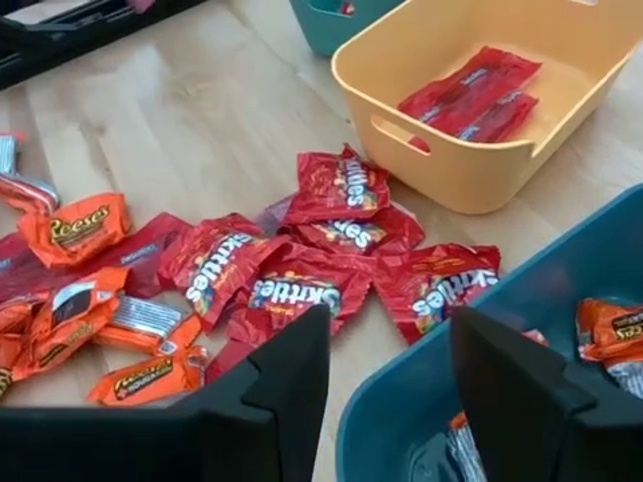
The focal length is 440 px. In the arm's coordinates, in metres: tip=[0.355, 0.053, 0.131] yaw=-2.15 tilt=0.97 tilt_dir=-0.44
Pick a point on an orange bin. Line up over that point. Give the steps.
Orange bin: at (578, 35)
Spot straight below the gripper: (425, 424)
Error right in the picture ≈ 0.145 m
Error up in the picture ≈ 0.279 m
Picture right, in the arm's axes = (cos(yaw), sin(yaw)) = (cos(-2.15), sin(-2.15)) = (-0.547, -0.837)
Picture up, in the arm's axes = (-sin(yaw), cos(yaw)) = (0.837, -0.547)
Move = error right · picture right + error up · picture up = 0.145 · (-0.547, -0.837) + 0.279 · (0.837, -0.547) = (0.154, -0.274) m
Goal = tip + move = (0.355, 0.053) + (0.154, -0.274) = (0.509, -0.221) m
Distance to move = √(0.154² + (-0.274)²) = 0.314 m
Lined up already (within 0.02 m)? 0.314 ≥ 0.02, so no
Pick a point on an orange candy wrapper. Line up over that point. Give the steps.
Orange candy wrapper: at (68, 234)
Spot straight below the gripper: (425, 424)
Error right in the picture ≈ -0.241 m
Error up in the picture ≈ 0.134 m
Picture right, in the arm's axes = (cos(yaw), sin(yaw)) = (cos(-2.15), sin(-2.15)) = (-0.547, -0.837)
Picture up, in the arm's axes = (-sin(yaw), cos(yaw)) = (0.837, -0.547)
Move = error right · picture right + error up · picture up = -0.241 · (-0.547, -0.837) + 0.134 · (0.837, -0.547) = (0.244, 0.128) m
Goal = tip + move = (0.355, 0.053) + (0.244, 0.128) = (0.599, 0.181) m
Distance to move = √(0.244² + 0.128²) = 0.276 m
Lined up already (within 0.02 m)? 0.276 ≥ 0.02, so no
